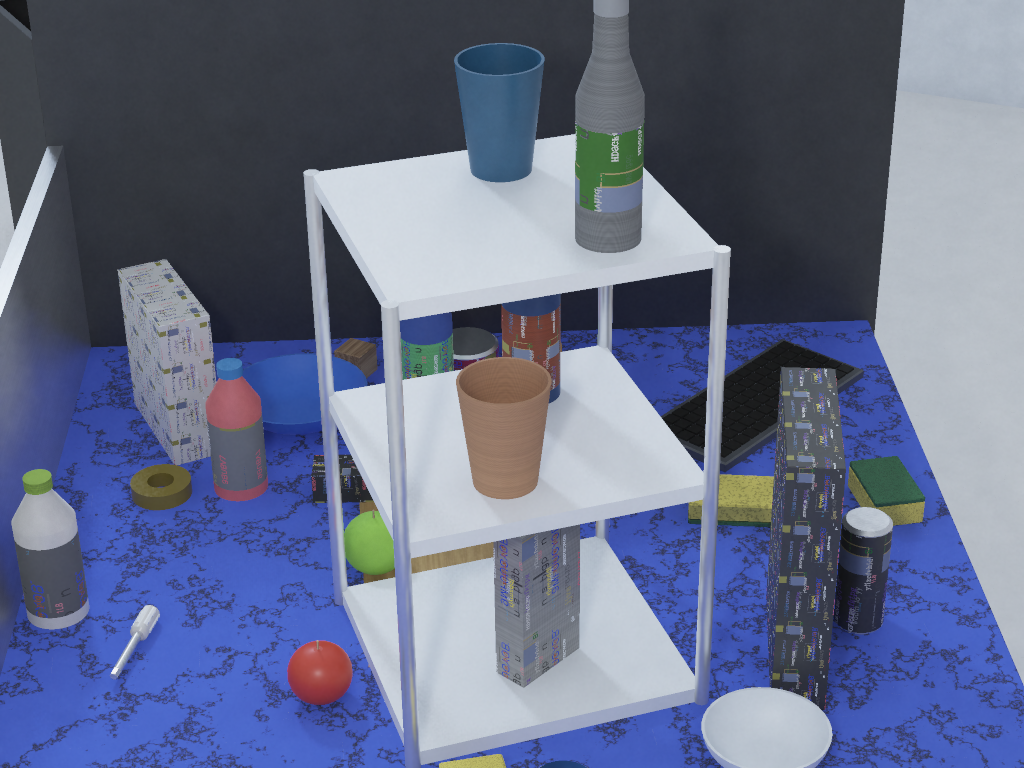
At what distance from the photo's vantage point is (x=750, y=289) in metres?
2.68

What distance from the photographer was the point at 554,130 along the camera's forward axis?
2.55 metres

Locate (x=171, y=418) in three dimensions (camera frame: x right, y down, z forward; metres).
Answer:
(-0.412, 0.042, 2.383)

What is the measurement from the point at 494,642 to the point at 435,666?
7.3 cm

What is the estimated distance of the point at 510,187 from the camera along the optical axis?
1.88 m

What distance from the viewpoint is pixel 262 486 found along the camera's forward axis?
235.7cm

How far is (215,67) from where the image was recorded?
8.148 feet

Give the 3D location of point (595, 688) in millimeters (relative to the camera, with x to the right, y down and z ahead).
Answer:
(85, 311, 2012)

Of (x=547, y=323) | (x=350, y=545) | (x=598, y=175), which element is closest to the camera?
(x=598, y=175)

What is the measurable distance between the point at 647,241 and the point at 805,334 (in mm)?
952

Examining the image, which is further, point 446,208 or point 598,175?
point 446,208

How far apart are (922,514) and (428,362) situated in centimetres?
62.2

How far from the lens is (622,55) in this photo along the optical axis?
5.508 ft

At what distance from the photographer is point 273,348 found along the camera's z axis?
266.8cm

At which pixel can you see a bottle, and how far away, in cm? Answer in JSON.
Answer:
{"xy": [609, 138], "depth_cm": 169.9}

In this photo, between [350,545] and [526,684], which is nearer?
[526,684]

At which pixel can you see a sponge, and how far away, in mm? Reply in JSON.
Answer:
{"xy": [740, 501], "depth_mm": 2283}

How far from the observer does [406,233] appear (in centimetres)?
179.5

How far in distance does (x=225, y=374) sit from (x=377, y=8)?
1.693 feet
